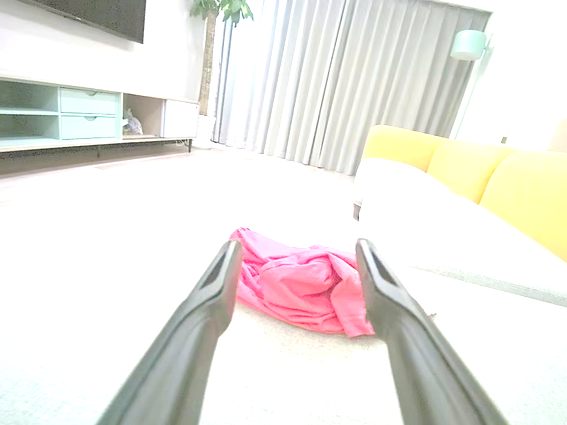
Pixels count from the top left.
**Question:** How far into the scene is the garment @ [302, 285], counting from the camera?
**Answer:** 0.26m.

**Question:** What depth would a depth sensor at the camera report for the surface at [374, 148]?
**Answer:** 2.78m.

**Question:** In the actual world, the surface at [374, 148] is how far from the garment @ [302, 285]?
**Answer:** 2.76m.

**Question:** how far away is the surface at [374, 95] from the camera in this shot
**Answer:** 3.38m.

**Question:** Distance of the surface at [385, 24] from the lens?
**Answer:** 3.17m.

